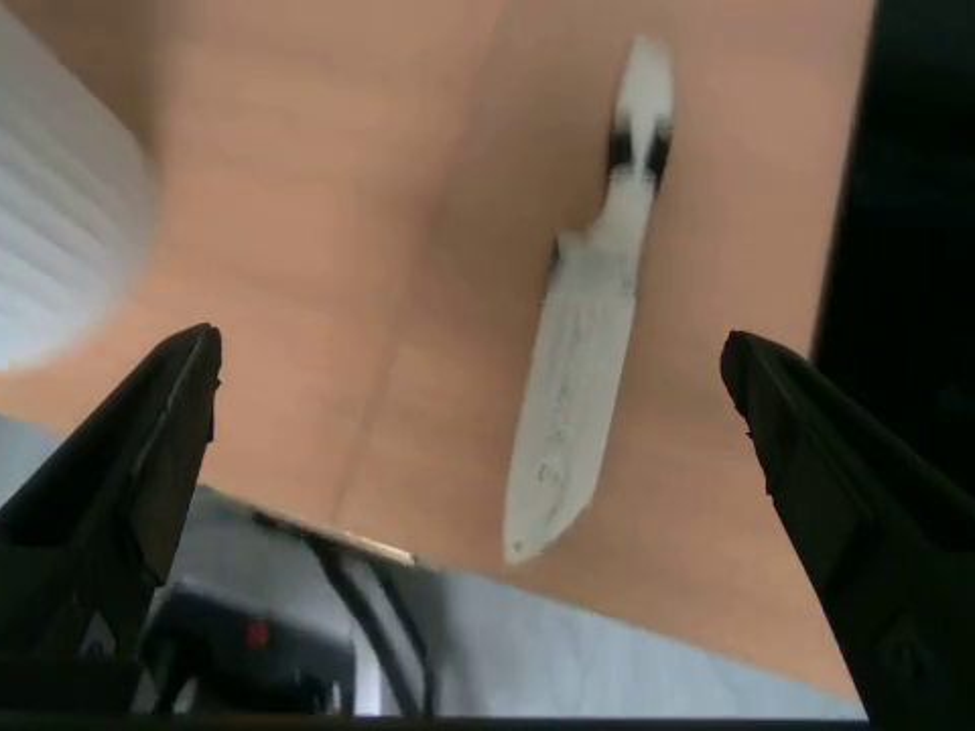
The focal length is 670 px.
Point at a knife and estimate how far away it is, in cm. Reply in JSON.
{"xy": [590, 386], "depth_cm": 32.0}
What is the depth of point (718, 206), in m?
0.35
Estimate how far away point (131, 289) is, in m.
0.36
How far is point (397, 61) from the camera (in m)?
0.40
